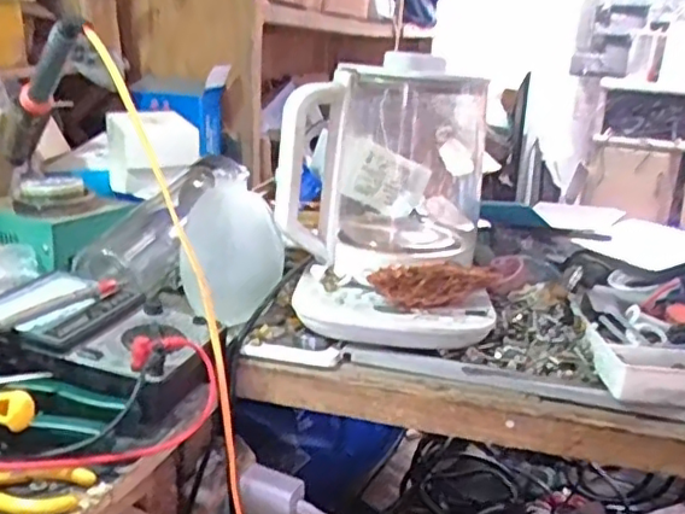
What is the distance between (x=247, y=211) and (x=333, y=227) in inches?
2.96

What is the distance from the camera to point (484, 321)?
0.570 m

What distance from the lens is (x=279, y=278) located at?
635mm

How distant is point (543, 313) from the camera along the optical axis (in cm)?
59.1

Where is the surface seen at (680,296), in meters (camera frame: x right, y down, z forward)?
(0.280, 0.032, 0.597)

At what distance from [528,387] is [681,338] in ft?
0.419

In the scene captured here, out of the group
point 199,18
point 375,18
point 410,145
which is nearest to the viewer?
point 410,145

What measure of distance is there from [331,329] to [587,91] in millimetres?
1919

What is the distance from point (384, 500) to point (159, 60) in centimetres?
71.9

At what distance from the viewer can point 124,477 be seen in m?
0.442

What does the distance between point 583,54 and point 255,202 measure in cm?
186.7

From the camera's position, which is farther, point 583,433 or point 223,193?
point 223,193

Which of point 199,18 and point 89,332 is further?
point 199,18

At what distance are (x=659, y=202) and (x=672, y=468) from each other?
2158mm

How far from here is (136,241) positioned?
2.332 feet

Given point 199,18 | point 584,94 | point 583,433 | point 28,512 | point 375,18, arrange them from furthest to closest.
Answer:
point 584,94 → point 375,18 → point 199,18 → point 583,433 → point 28,512

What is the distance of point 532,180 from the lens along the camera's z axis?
214.9 cm

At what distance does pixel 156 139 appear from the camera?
2.664 feet

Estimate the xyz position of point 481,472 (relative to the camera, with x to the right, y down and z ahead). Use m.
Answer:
(0.165, 0.255, 0.853)

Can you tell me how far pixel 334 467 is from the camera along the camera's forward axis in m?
0.840

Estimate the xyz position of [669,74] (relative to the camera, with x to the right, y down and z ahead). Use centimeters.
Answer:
(86.9, -48.5, 191.4)

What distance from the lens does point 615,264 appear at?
0.644 metres

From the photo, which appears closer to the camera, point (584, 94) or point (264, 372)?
point (264, 372)
